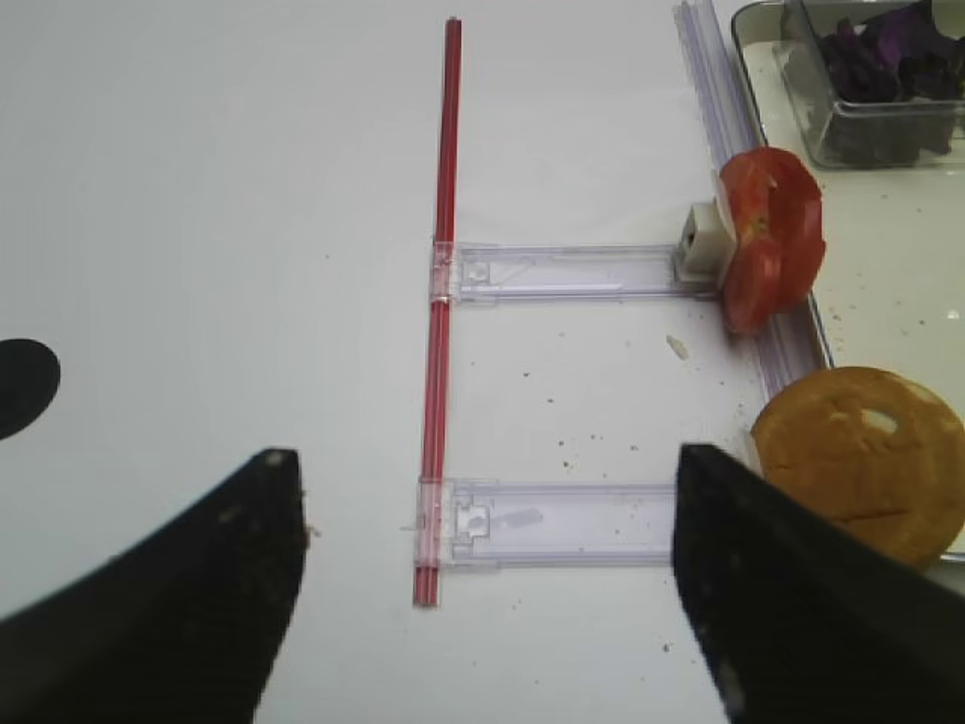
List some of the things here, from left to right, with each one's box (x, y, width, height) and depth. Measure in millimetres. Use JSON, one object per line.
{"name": "black round object", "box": [0, 339, 60, 100], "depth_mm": 385}
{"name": "red rod", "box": [413, 18, 48, 588], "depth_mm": 317}
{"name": "clear plastic strip", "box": [416, 480, 260, 87], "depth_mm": 332}
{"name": "clear plastic strip", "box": [449, 244, 267, 59], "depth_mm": 408}
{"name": "clear plastic strip", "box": [674, 0, 157, 398], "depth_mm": 373}
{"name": "red tomato slice", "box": [721, 146, 105, 187], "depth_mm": 356}
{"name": "white cutting board", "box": [742, 42, 223, 376], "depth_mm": 391}
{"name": "brown round patty", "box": [752, 367, 213, 200], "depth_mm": 286}
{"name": "clear plastic container", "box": [775, 0, 190, 169], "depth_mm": 406}
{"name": "purple lettuce", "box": [819, 0, 146, 166], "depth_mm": 431}

